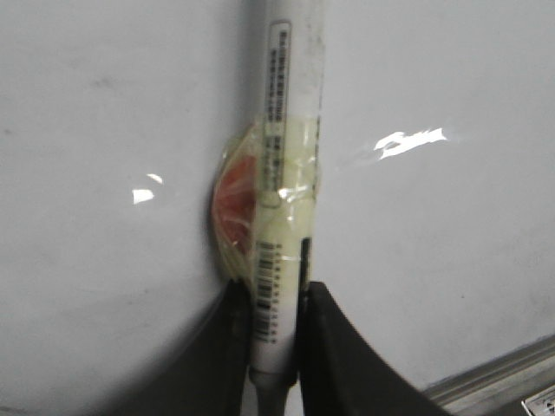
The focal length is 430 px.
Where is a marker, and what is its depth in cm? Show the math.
Location: (293, 54)
Edges: (256, 205), (313, 209)
Apparent span = sqrt((313 - 256)^2 + (209 - 205)^2) = 57 px
Actual span: about 1.3 cm
Depth = focal length * actual span / apparent span = 430 * 1.3 / 57 = 9.8 cm
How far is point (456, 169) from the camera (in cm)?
14.4
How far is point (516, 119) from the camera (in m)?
0.15
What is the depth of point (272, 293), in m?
0.09
